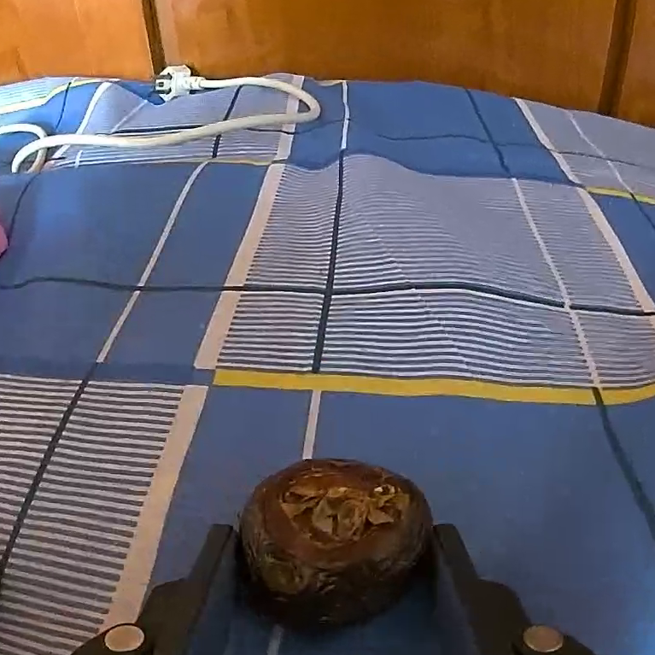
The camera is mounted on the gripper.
Input: Can I get the width of the dark wrinkled fruit located at <335, 535>? Tell me briefly.
Output: 3.9 centimeters, roughly.
